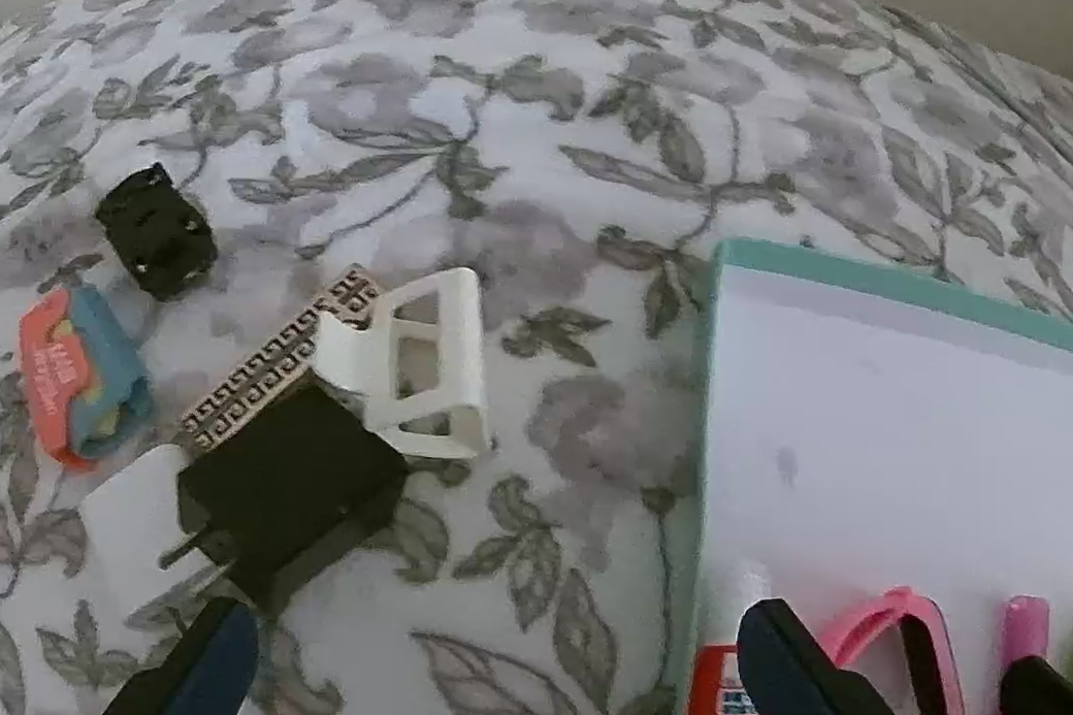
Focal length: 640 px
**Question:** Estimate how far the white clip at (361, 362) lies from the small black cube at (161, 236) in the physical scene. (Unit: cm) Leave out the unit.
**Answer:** 10.0

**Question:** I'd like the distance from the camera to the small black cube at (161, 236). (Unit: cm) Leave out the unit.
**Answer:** 20.2

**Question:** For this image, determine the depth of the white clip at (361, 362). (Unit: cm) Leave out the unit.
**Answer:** 18.2

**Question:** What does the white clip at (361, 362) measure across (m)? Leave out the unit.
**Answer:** 0.047

